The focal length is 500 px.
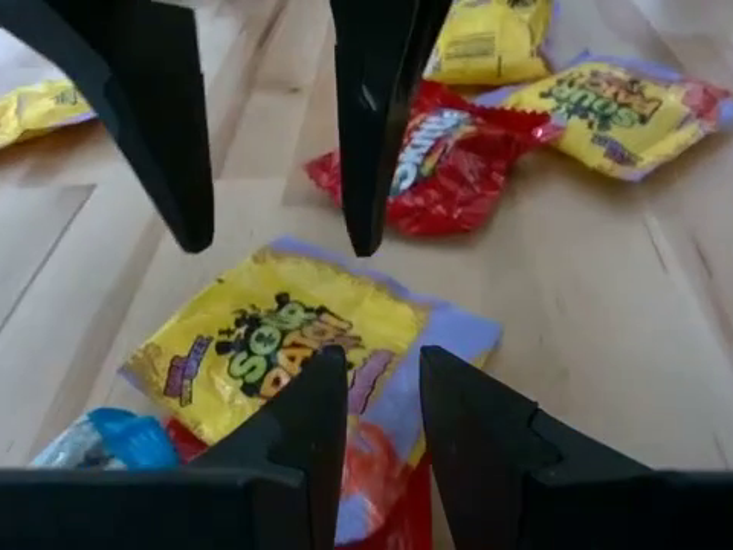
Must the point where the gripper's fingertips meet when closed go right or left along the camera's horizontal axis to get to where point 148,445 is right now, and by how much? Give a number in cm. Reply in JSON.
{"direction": "left", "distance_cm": 5.7}

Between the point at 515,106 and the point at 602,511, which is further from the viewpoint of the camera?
the point at 515,106

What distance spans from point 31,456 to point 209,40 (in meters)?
0.272

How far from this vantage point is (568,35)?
27.2 centimetres

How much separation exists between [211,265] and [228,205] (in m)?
0.033

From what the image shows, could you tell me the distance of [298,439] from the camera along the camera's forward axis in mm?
65

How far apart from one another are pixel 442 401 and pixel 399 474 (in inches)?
1.18

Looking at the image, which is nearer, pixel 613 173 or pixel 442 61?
pixel 613 173

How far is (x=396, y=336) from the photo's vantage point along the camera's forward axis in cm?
14.2

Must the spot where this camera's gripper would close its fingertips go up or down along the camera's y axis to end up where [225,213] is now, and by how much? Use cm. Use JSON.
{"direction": "up", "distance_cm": 4.5}

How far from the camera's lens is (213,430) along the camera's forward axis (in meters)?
0.122

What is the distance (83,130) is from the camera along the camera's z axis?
0.806ft

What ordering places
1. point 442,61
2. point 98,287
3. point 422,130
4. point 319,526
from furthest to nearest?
point 442,61 > point 422,130 > point 98,287 > point 319,526

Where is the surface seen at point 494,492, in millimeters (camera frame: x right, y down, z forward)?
(18, 30, 69)

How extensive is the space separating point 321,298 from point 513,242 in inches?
2.69

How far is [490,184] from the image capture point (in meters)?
0.179

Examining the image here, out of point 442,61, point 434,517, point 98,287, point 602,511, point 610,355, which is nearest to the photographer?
point 602,511

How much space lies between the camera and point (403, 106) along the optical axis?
112 millimetres

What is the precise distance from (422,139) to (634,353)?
103 millimetres

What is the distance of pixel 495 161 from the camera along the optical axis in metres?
0.185

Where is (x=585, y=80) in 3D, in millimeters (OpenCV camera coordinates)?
(88, -79, 205)

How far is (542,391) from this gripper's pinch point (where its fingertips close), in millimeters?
48

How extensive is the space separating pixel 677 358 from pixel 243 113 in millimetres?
207

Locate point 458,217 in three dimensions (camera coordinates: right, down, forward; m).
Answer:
(0.031, -0.019, 0.170)

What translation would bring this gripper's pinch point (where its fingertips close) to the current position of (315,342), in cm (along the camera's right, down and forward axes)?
(-1.8, -0.2, 2.5)

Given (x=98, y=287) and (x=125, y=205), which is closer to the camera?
(x=98, y=287)

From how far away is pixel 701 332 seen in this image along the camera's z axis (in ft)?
0.460
